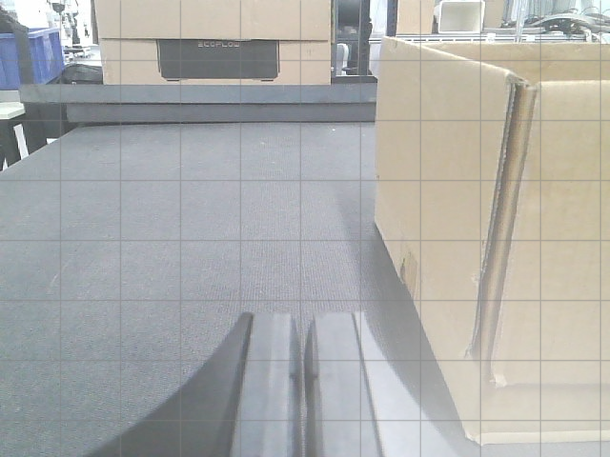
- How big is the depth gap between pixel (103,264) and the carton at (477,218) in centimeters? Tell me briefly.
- By about 22.2 cm.
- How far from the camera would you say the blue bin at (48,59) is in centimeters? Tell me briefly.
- About 163.2 cm from the camera.
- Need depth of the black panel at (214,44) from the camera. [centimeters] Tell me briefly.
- 97.4 cm, roughly.
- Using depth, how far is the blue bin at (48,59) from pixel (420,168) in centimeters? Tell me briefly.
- 168.3 cm or so.
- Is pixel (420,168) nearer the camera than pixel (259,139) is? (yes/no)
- Yes
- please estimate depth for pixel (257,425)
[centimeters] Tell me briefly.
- Close to 6.8 cm.
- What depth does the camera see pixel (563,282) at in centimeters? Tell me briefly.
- 21.3 cm.
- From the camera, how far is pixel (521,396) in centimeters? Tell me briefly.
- The camera is 24.5 cm from pixel (521,396).
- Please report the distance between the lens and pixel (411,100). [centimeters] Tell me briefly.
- I'd estimate 34.6 cm.
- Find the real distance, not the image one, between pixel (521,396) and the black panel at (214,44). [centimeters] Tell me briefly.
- 89.5 cm
